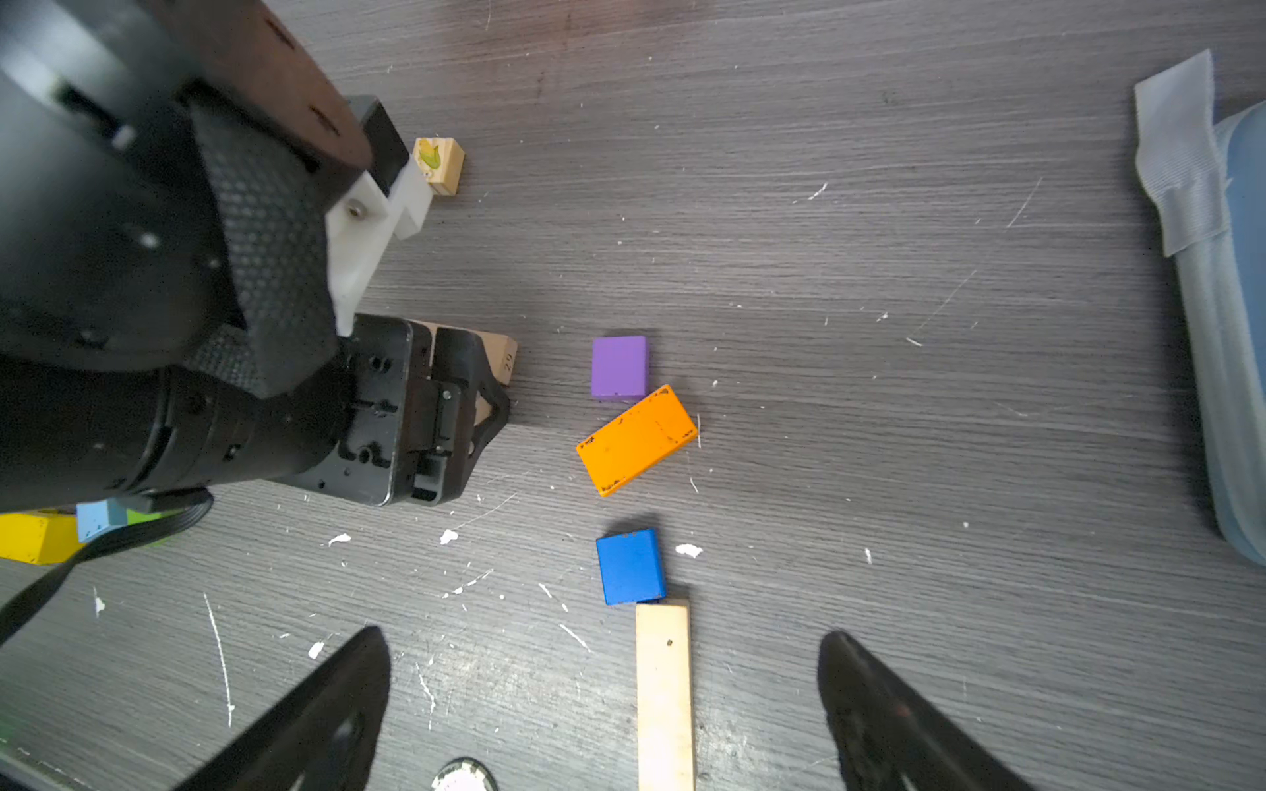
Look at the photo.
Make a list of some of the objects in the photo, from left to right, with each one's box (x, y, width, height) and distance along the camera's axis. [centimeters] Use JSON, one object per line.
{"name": "long wooden block", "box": [417, 320, 101, 105], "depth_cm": 25.3}
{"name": "orange block", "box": [576, 386, 122, 111], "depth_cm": 22.5}
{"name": "purple cube", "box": [591, 336, 58, 64], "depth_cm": 23.4}
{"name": "blue cube", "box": [596, 529, 70, 76], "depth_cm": 21.5}
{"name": "yellow block", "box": [635, 601, 60, 190], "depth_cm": 20.0}

